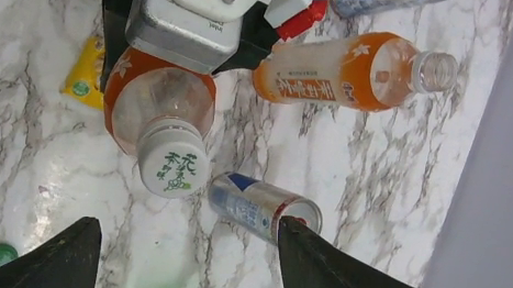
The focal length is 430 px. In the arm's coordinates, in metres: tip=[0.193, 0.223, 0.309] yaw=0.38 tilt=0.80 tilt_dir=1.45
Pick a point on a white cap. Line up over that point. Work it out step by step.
White cap: pixel (174, 163)
Spot straight below the gripper: (60, 139)
Gap right in the image ≈ 0.009 m
Gap up in the image ≈ 0.017 m (measured in the arm's xy plane; from this camera angle, the point appears below the landing spot)
Image right, in the arm's axes = (cos(yaw), sin(yaw)) = (cos(0.38), sin(0.38)) = (0.929, 0.371)
Image up, in the arm's axes = (-sin(yaw), cos(yaw)) = (-0.371, 0.929)
Move = gap right * image right + gap up * image up = 0.009 * (0.929, 0.371) + 0.017 * (-0.371, 0.929) = (0.002, 0.019) m
Target = tip + move = (0.193, 0.223) + (0.002, 0.019) = (0.195, 0.242) m
Length of the move = sqrt(0.002^2 + 0.019^2) = 0.019 m
Lined up before the move (within 0.02 m)? 0.019 < 0.02, so yes
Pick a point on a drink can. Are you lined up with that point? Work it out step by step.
Drink can: pixel (254, 203)
Spot straight below the gripper: (60, 139)
Gap right in the image ≈ 0.156 m
Gap up in the image ≈ -0.060 m
Image right, in the arm's axes = (cos(yaw), sin(yaw)) = (cos(0.38), sin(0.38)) = (0.929, 0.371)
Image up, in the arm's axes = (-sin(yaw), cos(yaw)) = (-0.371, 0.929)
Move = gap right * image right + gap up * image up = 0.156 * (0.929, 0.371) + (-0.060) * (-0.371, 0.929) = (0.167, 0.002) m
Target = tip + move = (0.193, 0.223) + (0.167, 0.002) = (0.360, 0.225) m
Length of the move = sqrt(0.167^2 + 0.002^2) = 0.167 m
Lined up (within 0.02 m)? 0.167 >= 0.02, so no
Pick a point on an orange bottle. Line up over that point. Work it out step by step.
Orange bottle: pixel (371, 72)
Spot straight below the gripper: (60, 139)
Gap right in the image ≈ 0.205 m
Gap up in the image ≈ 0.058 m
Image right, in the arm's axes = (cos(yaw), sin(yaw)) = (cos(0.38), sin(0.38)) = (0.929, 0.371)
Image up, in the arm's axes = (-sin(yaw), cos(yaw)) = (-0.371, 0.929)
Move = gap right * image right + gap up * image up = 0.205 * (0.929, 0.371) + 0.058 * (-0.371, 0.929) = (0.169, 0.130) m
Target = tip + move = (0.193, 0.223) + (0.169, 0.130) = (0.362, 0.353) m
Length of the move = sqrt(0.169^2 + 0.130^2) = 0.213 m
Lined up before the move (within 0.02 m)? 0.213 >= 0.02, so no
